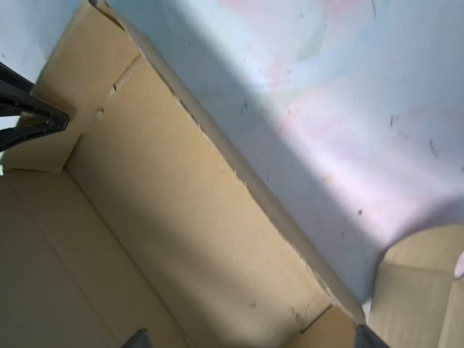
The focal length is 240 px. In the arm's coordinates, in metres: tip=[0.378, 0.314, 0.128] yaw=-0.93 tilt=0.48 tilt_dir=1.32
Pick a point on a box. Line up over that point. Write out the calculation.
Box: pixel (130, 228)
Going straight down, the gripper lands at: (288, 253)
Gap right in the image ≈ -0.159 m
Gap up in the image ≈ 0.010 m
Image right, in the arm's axes = (cos(yaw), sin(yaw)) = (cos(-0.93), sin(-0.93)) = (0.598, -0.802)
Image up, in the arm's axes = (-sin(yaw), cos(yaw)) = (0.802, 0.598)
Move = gap right * image right + gap up * image up = -0.159 * (0.598, -0.802) + 0.010 * (0.802, 0.598) = (-0.087, 0.133) m
New position = tip + move = (0.378, 0.314) + (-0.087, 0.133) = (0.291, 0.447) m
Distance to move = sqrt((-0.087)^2 + 0.133^2) = 0.159 m
Lined up to begin with (within 0.02 m)? 0.159 >= 0.02, so no
